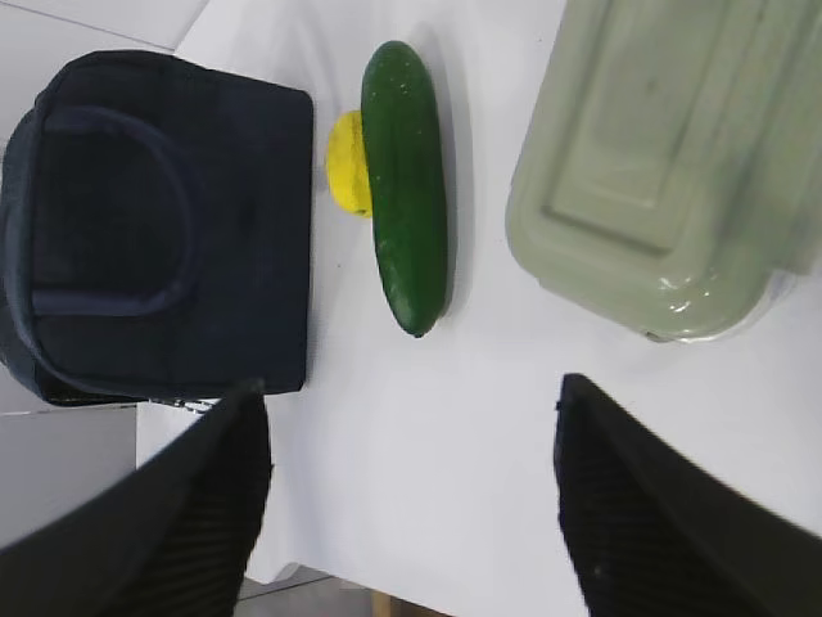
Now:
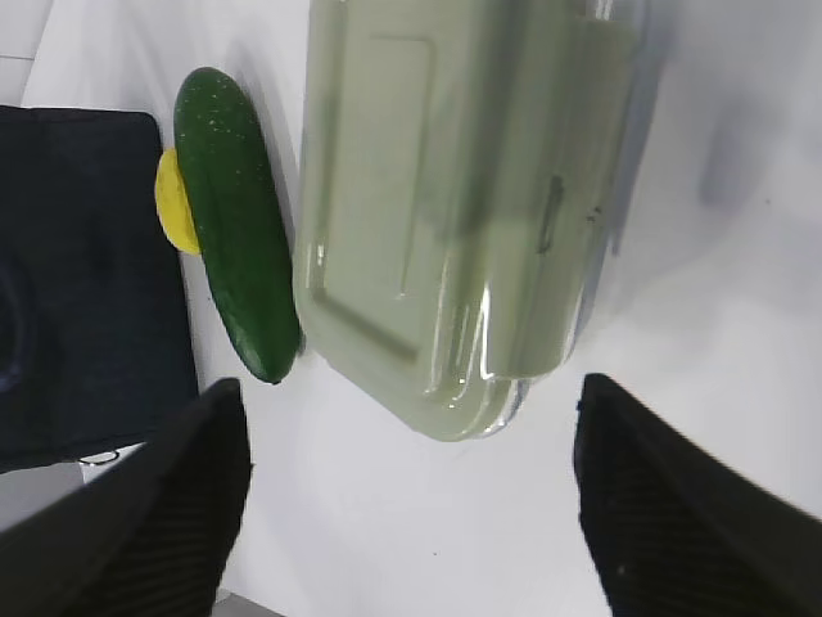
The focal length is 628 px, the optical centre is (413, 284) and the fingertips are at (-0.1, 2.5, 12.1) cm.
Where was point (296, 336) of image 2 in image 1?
[441, 296]
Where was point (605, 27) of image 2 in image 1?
out of view
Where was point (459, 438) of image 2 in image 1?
[702, 334]
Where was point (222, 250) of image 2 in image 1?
[395, 200]
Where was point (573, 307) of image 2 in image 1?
out of view
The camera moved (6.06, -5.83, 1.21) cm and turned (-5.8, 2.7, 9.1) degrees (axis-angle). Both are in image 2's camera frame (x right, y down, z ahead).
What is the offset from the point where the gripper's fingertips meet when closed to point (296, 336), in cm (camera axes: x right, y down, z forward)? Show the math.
Same point in image 1: (441, 296)
Lens distortion: small
With the camera's turn undone = (441, 296) rotated by (5.8, -2.7, -9.1) degrees = (408, 230)
Shift in x = 408 - 296 = 112 px
Pixels from centre = 408 - 413 = -5 px
Depth = (focal length · move right - pixels from centre · move ahead) / shift = (628 · 6.06 - (-5) · 1.21) / 112 = (3805.68 - (-6.05)) / 112 = 3811.73 / 112 = 34.0 cm
Right of the camera = (x - centre x) · depth / focal length = (296 - 413) · 34.0 / 628 = -6.3 cm
Down from the camera = (y - centre y) · depth / focal length = (336 - 284) · 34.0 / 628 = 2.8 cm
From the fingertips = (right, down, depth) - fingertips = (-6.3, 2.8, 34.0) - (-0.1, 2.5, 12.1) = (-6.2, 0.3, 21.9) cm
If I closed now, would that point be between the fingertips? no
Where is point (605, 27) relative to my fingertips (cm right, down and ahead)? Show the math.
Same point in image 1: out of view, so can't triangulate
Depth ≈ 13.9 cm
Right of the camera = (x - centre x) · depth / focal length = (605 - 413) · 13.9 / 628 = 4.2 cm
Down from the camera = (y - centre y) · depth / focal length = (27 - 284) · 13.9 / 628 = -5.7 cm
From the fingertips = (right, down, depth) - fingertips = (4.2, -5.7, 13.9) - (-0.1, 2.5, 12.1) = (4.3, -8.2, 1.8) cm
If I closed now, would that point be between the fingertips? no
